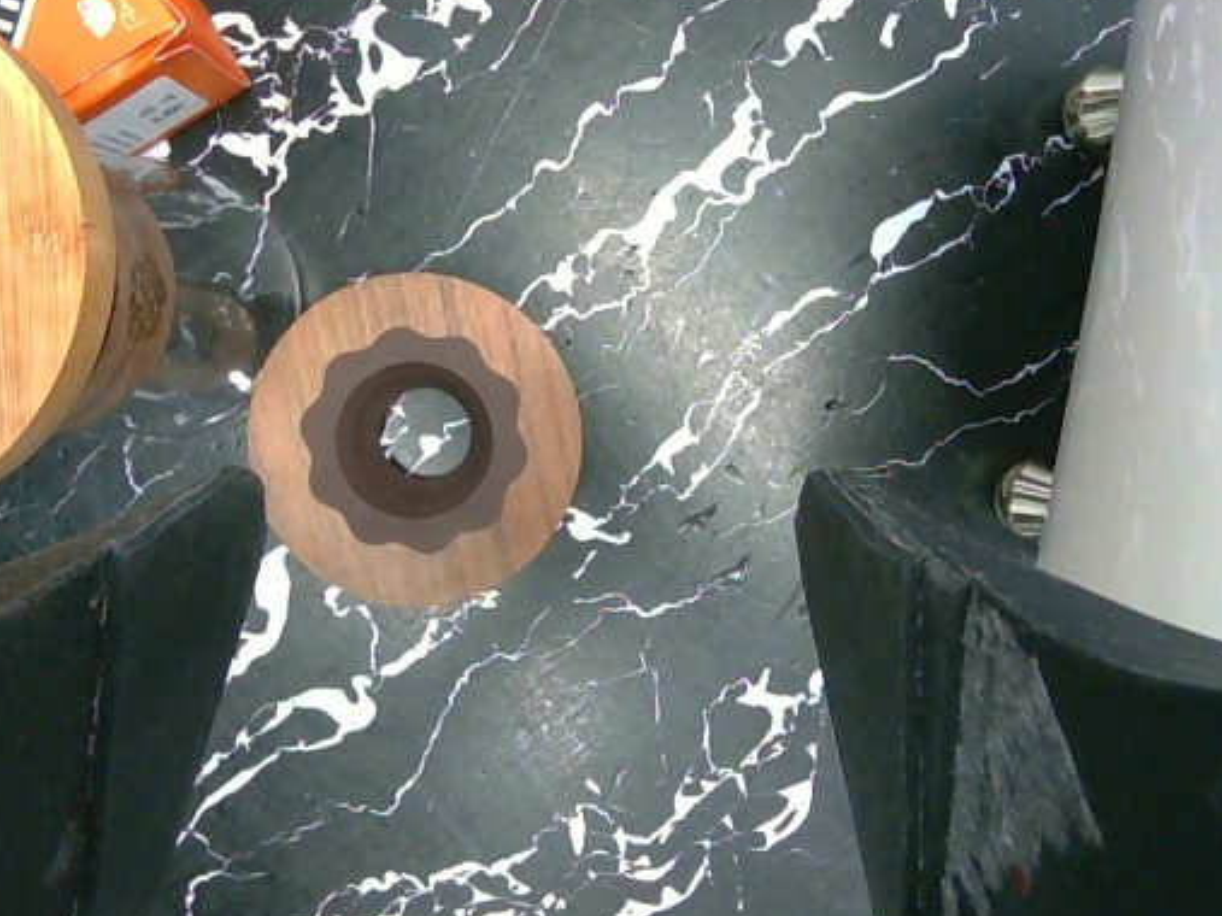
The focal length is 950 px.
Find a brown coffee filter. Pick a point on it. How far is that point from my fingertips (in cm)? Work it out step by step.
Where the fingertips would meet: at (528, 484), depth ≈ 14.9 cm
Brown coffee filter: at (403, 538), depth ≈ 28.3 cm
Ahead = object depth - fingertip depth = 28.3 - 14.9 = 13.4 cm
Right of the fingertips ≈ -4.4 cm
Down from the fingertips ≈ 3.1 cm
Distance = sqrt(ahead^2 + right^2 + down^2) = sqrt(13.4^2 + (-4.4)^2 + 3.1^2) = 14.4 cm
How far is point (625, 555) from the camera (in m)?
0.310
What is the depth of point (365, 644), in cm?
31.1
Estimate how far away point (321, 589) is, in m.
0.311
